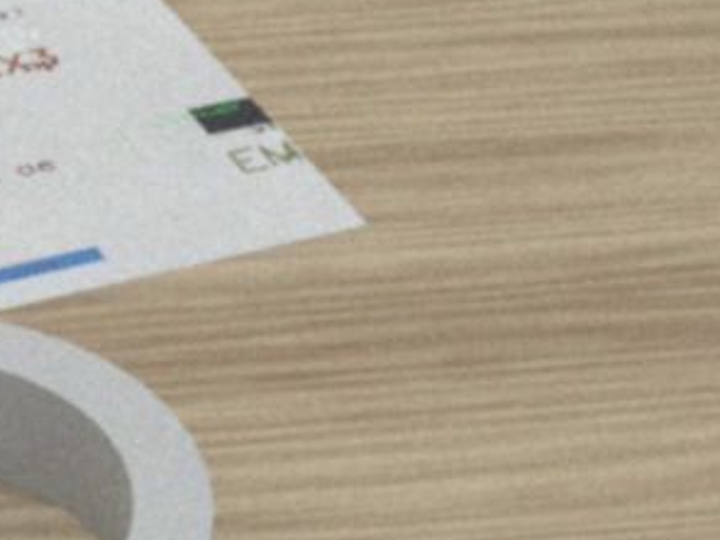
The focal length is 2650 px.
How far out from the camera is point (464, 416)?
19.20 inches

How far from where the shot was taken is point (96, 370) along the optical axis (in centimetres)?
45.0

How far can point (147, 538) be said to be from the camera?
41.5cm

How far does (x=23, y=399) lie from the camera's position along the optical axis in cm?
44.9

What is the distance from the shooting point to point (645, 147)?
1.869 feet
